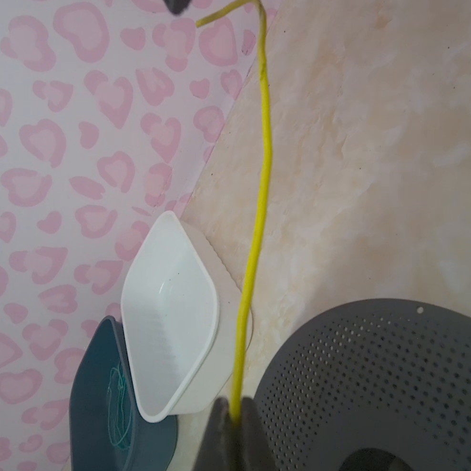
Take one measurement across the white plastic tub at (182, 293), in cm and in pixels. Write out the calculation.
True span: about 25.1 cm
Edges: (167, 211), (196, 412)
Span in pixels = sqrt((196 - 167)^2 + (412 - 211)^2) = 203 px
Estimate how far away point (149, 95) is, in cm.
52.7
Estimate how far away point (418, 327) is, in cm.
16.5
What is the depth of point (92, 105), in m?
0.495
